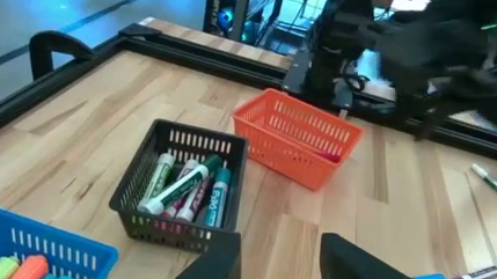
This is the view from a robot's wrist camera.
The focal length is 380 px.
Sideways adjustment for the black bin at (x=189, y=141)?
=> Left: 8.3 centimetres
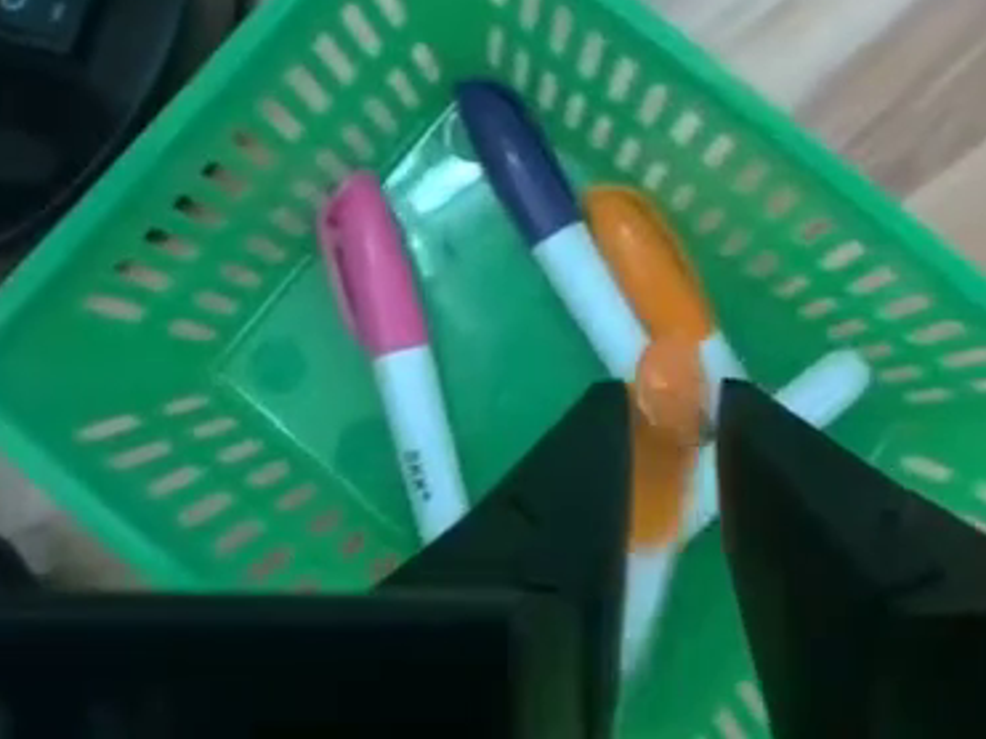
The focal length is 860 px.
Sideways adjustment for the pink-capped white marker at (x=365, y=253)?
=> Left: 5.6 centimetres
